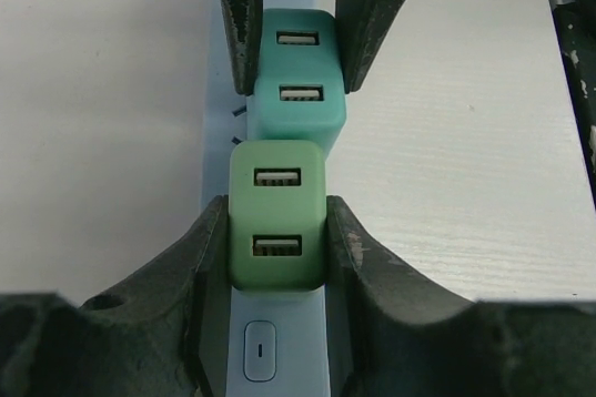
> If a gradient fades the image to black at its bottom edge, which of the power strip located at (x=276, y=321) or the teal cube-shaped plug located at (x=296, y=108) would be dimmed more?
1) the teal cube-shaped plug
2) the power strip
2) the power strip
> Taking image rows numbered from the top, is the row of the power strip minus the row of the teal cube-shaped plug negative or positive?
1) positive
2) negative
1) positive
